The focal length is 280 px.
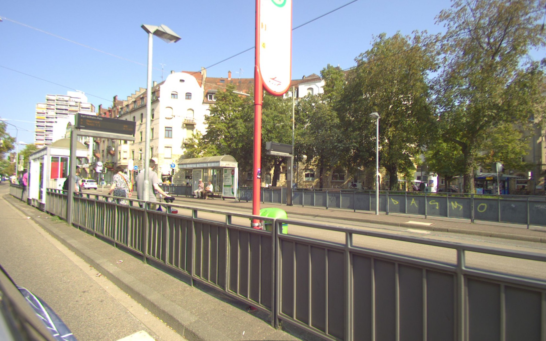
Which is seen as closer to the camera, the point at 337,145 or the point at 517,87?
the point at 517,87

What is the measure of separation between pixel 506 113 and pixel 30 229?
2041 cm

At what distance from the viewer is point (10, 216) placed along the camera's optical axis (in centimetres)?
1097

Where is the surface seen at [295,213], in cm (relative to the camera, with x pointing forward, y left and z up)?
(1229, -116, -186)

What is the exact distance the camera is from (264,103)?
2902mm

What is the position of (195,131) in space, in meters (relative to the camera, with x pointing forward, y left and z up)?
(46.71, 12.06, 5.99)

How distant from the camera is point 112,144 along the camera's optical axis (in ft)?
218

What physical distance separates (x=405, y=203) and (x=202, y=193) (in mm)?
12951

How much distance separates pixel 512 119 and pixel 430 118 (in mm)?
4034

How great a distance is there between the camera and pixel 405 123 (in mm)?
20530

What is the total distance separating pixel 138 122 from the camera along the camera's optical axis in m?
55.7

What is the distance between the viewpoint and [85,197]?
702cm

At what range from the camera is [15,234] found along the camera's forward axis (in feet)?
24.2

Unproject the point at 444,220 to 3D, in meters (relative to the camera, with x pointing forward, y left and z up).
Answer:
(10.14, -6.27, -1.76)

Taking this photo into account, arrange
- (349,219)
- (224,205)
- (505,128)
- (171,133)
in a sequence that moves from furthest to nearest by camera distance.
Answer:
(171,133) > (505,128) > (224,205) > (349,219)

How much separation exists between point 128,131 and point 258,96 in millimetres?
7772

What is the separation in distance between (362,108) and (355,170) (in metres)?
9.69

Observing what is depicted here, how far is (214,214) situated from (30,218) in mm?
6618

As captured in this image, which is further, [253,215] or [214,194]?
[214,194]

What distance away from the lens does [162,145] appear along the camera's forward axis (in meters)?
49.5

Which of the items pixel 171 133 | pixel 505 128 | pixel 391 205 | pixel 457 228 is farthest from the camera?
pixel 171 133

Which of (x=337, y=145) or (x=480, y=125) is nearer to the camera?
(x=480, y=125)

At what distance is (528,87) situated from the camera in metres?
12.8
